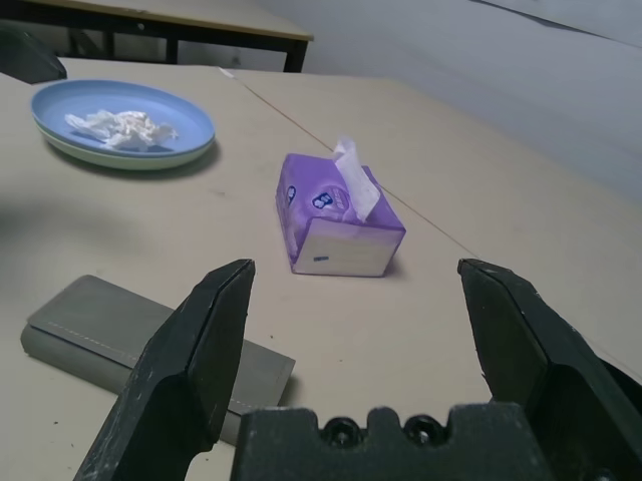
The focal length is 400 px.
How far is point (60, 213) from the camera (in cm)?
33.5
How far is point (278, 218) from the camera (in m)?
0.424
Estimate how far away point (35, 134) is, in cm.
42.2
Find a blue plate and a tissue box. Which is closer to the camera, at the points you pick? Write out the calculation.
Blue plate: at (78, 97), depth ≈ 47.6 cm
Tissue box: at (328, 243), depth ≈ 34.6 cm
Comparison: 34.6 < 47.6
Closer to the camera: tissue box
